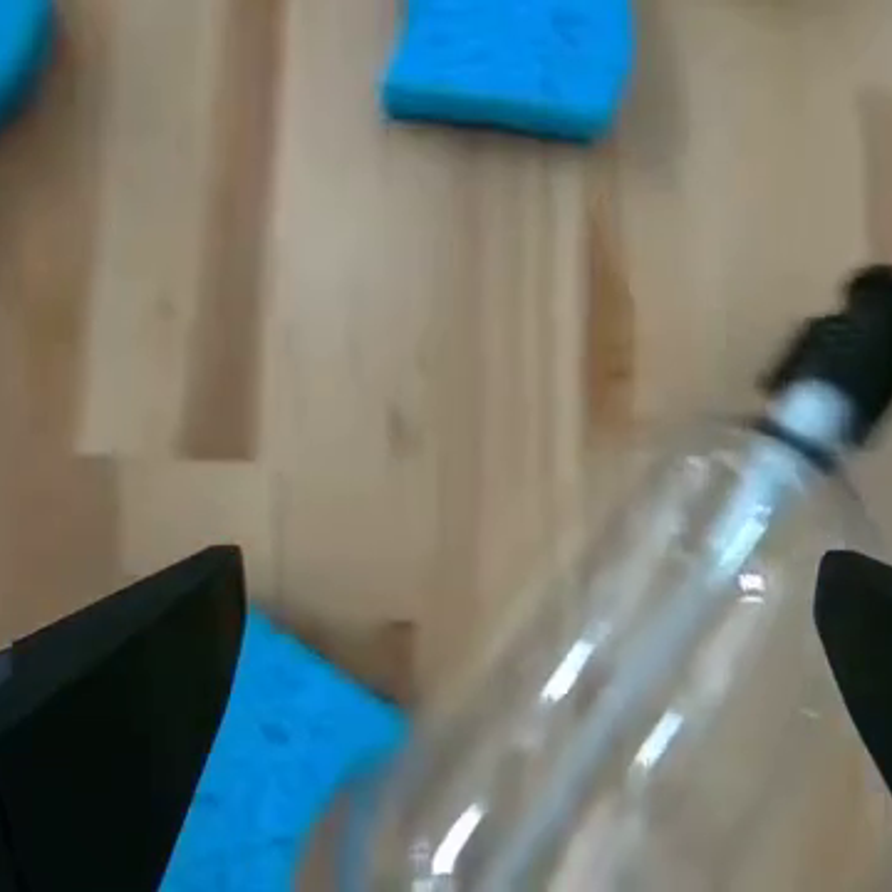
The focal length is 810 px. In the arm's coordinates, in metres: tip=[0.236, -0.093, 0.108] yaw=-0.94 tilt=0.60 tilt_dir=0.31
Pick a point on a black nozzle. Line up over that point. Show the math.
Black nozzle: pixel (856, 350)
Where the gripper would land: (427, 608)
Error right in the image ≈ 0.100 m
Error up in the image ≈ 0.062 m
Image right, in the arm's axes = (cos(yaw), sin(yaw)) = (cos(-0.94), sin(-0.94)) = (0.590, -0.808)
Image up, in the arm's axes = (-sin(yaw), cos(yaw)) = (0.808, 0.590)
Move = error right * image right + error up * image up = 0.100 * (0.590, -0.808) + 0.062 * (0.808, 0.590) = (0.109, -0.044) m
Goal = tip + move = (0.236, -0.093) + (0.109, -0.044) = (0.345, -0.137) m
Length of the move = sqrt(0.109^2 + (-0.044)^2) = 0.118 m
Lined up already (within 0.02 m)? 0.118 >= 0.02, so no
